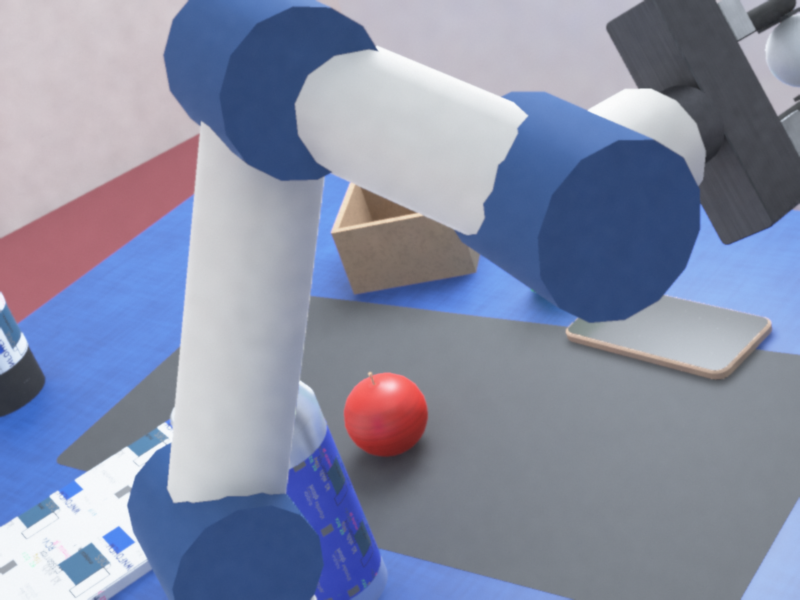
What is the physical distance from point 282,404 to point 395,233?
0.561 metres

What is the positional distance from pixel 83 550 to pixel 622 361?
1.403 ft

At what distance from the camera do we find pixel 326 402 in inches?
43.92

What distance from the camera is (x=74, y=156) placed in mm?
3611

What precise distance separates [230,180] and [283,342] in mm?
82

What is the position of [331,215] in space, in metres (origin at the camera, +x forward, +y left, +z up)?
(1.404, 0.070, 0.086)

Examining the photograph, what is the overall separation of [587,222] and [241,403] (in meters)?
0.201

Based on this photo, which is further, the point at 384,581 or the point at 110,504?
the point at 110,504

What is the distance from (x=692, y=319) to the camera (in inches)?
41.11

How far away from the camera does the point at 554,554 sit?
0.886 metres

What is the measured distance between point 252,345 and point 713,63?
0.846 ft

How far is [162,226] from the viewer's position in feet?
4.947

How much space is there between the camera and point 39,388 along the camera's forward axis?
1.276 metres

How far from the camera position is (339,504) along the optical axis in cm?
86.2

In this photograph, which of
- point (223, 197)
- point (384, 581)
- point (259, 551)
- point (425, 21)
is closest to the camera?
point (223, 197)

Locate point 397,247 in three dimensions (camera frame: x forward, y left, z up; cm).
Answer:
(121.7, 0.2, 4.6)

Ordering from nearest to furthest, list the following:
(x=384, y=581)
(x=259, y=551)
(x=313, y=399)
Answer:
1. (x=259, y=551)
2. (x=313, y=399)
3. (x=384, y=581)

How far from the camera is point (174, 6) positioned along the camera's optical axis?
3631mm

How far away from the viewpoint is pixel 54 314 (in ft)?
4.608

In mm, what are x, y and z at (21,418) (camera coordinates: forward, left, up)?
(1245, 341, -107)

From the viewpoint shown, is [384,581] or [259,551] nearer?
[259,551]

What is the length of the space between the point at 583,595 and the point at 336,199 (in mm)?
674

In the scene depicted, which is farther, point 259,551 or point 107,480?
point 107,480
